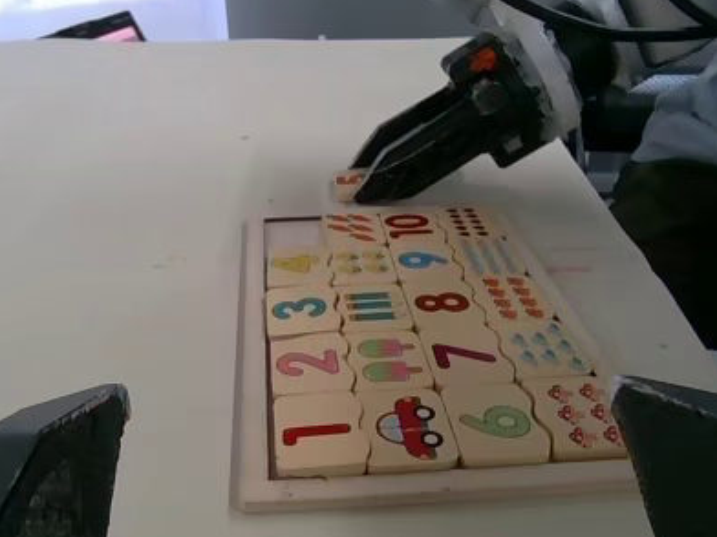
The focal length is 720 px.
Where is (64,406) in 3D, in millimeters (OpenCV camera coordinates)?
(-34, 16, 80)

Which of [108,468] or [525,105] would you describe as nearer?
[108,468]

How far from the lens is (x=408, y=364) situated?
0.252 metres

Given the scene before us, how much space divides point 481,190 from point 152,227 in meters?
0.178

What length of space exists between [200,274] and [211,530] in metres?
0.148

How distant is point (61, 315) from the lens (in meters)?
0.283

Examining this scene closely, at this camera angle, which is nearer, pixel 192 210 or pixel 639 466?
pixel 639 466

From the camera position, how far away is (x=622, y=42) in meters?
0.363

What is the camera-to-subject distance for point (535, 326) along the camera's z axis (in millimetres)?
277

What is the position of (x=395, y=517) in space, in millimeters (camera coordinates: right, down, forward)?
(10, 70, 196)

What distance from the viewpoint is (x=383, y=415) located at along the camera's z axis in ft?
0.743

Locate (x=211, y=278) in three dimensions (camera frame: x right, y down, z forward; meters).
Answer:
(-0.065, 0.005, 0.314)

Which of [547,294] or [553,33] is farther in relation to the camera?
[553,33]

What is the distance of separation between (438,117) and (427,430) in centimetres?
20.6

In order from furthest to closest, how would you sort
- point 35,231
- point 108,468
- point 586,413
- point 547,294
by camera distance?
point 35,231
point 547,294
point 586,413
point 108,468

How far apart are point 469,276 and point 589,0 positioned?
6.31 inches

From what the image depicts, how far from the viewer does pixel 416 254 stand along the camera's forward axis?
1.074ft

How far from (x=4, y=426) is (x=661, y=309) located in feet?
0.922

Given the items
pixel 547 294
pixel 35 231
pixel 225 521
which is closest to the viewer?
pixel 225 521

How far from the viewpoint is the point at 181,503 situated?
0.196 meters

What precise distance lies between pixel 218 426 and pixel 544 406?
10.5cm

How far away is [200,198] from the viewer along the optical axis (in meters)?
0.393

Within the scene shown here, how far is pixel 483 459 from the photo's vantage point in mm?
211
